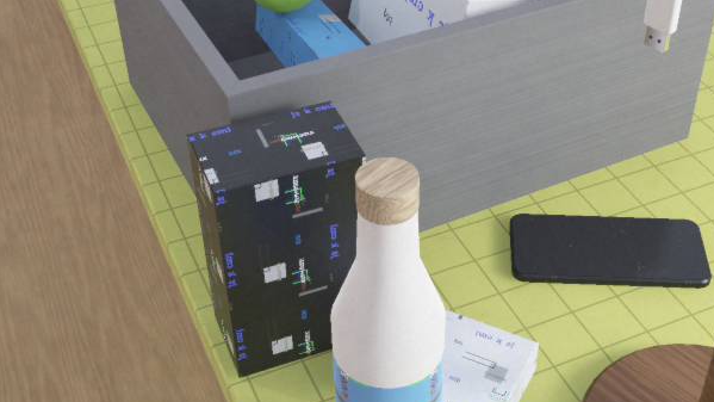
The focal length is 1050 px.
Q1. Need depth of the USB stick located at (664,0) from the camera.
A1. 51.3 centimetres.

Q2. What's the straight distance from the box located at (277,229) over to the phone located at (608,251)?
A2. 27.4 centimetres.

Q3. How far off is the bottle located at (387,339) from whoever took this picture?
A3. 52.7 centimetres.

Q4. Estimate, in the real 3D scene, the distance from the USB stick located at (664,0) to the bottle located at (387,339).
A4. 21.7 centimetres.

